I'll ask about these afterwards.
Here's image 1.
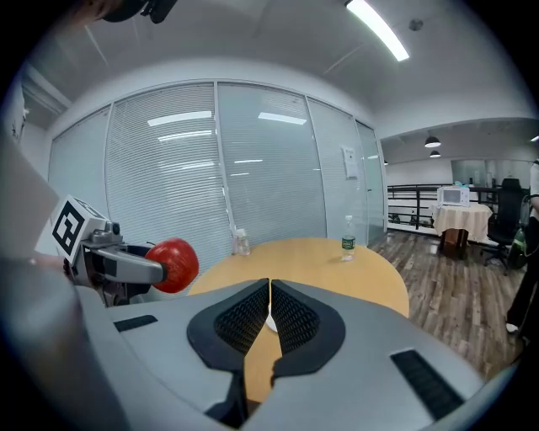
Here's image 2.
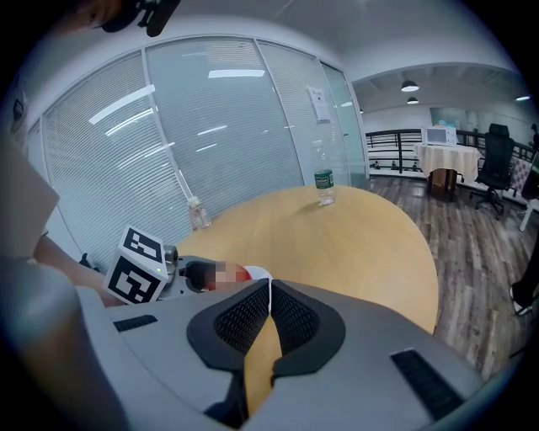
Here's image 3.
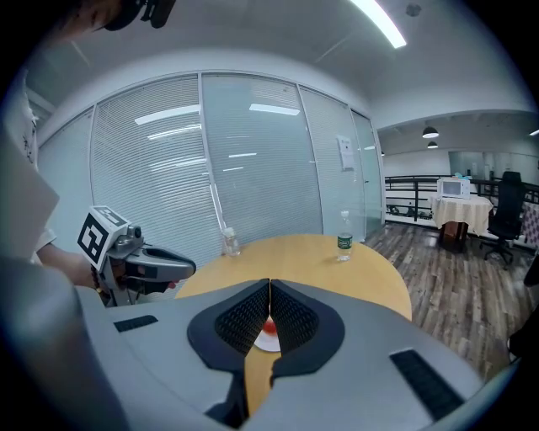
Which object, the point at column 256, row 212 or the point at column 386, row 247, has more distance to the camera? point at column 386, row 247
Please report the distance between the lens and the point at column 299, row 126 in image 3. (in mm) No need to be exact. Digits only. 1173
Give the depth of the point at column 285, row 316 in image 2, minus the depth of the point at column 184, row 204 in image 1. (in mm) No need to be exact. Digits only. -811
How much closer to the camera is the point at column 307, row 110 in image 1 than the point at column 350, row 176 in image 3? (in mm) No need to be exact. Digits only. 359
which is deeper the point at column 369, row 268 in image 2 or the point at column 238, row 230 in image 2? point at column 238, row 230 in image 2
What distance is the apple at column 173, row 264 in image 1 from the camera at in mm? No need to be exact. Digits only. 134
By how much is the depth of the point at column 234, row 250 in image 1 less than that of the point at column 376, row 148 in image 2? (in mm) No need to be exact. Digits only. 1456
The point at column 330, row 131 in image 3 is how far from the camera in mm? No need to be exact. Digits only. 1368
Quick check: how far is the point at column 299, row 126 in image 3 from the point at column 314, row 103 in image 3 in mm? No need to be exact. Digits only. 522
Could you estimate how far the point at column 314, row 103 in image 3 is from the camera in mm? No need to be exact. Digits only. 1229
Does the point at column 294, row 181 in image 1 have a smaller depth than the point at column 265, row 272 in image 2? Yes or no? No.
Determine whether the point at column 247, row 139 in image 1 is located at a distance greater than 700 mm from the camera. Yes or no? Yes.
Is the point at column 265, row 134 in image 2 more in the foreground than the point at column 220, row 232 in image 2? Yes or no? No.
